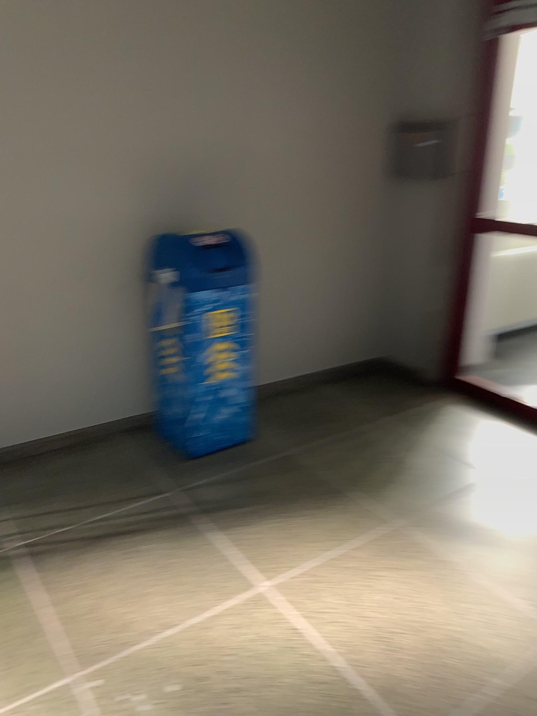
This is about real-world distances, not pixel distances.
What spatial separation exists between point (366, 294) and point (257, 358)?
35.6 inches

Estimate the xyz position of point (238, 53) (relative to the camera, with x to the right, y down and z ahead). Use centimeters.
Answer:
(-16, -152, 299)

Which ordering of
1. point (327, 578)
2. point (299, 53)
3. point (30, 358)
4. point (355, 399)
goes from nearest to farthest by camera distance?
point (327, 578) < point (30, 358) < point (299, 53) < point (355, 399)

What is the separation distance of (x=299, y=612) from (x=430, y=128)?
113 inches

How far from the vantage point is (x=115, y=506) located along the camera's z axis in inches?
99.8

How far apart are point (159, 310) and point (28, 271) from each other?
0.62 m

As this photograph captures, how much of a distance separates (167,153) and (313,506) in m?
1.82

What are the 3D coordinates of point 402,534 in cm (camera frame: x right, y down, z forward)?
(53, 72, 239)

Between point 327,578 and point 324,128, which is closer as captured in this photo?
point 327,578

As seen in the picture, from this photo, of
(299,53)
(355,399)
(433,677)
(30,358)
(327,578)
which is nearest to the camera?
(433,677)

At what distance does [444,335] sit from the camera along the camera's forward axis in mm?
3795

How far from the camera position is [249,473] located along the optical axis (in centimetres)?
281

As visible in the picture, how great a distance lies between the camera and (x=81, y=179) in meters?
2.73

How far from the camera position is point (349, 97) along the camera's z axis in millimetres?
3447

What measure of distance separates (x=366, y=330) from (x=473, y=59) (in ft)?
5.66

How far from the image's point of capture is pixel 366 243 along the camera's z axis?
385 centimetres

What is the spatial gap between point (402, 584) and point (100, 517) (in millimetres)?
1227

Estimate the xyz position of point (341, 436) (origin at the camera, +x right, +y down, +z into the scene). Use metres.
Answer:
(0.38, 0.43, 3.18)

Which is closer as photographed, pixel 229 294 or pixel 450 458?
pixel 229 294

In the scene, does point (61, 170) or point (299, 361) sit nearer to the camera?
point (61, 170)

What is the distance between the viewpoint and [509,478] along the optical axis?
2787mm

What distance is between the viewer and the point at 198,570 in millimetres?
2170

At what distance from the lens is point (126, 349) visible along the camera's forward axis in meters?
3.11
